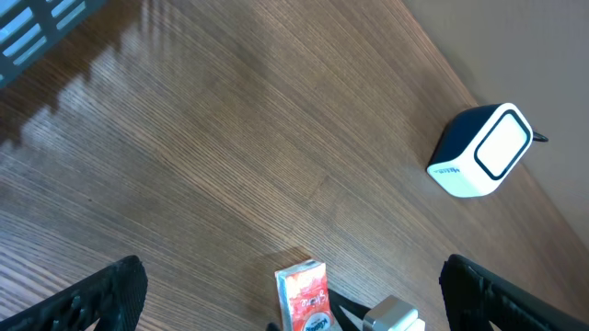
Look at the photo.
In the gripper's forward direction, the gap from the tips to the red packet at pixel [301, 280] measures 15 cm.
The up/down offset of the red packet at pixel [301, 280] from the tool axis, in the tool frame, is 17 cm down.
